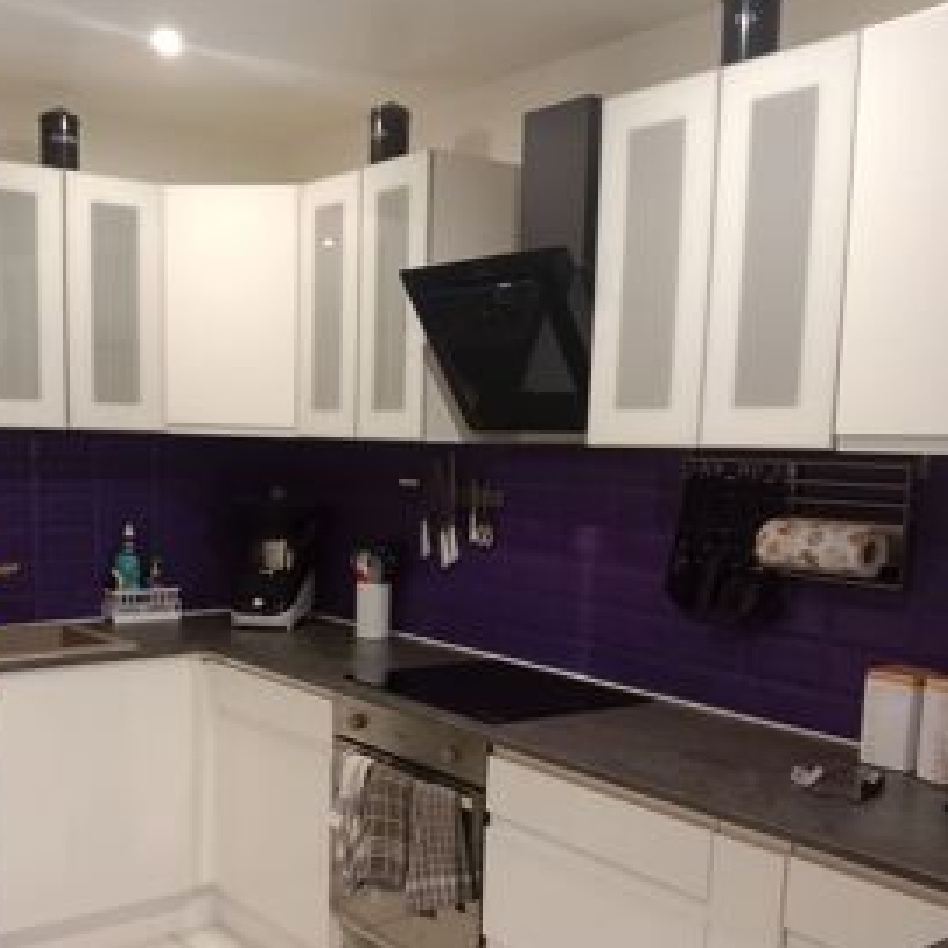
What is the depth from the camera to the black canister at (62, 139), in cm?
339.4
